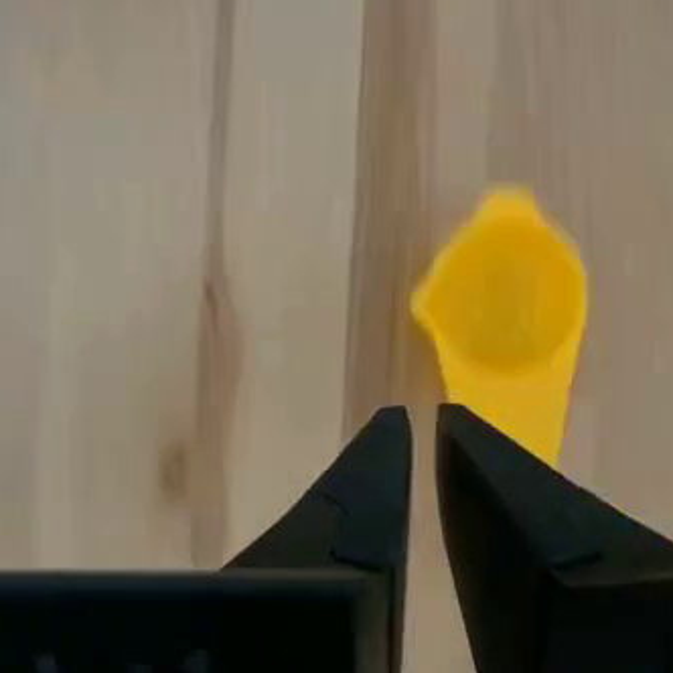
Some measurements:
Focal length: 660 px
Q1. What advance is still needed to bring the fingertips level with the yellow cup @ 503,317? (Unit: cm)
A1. 9.9 centimeters.

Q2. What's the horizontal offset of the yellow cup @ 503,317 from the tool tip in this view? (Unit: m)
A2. 0.035 meters right.

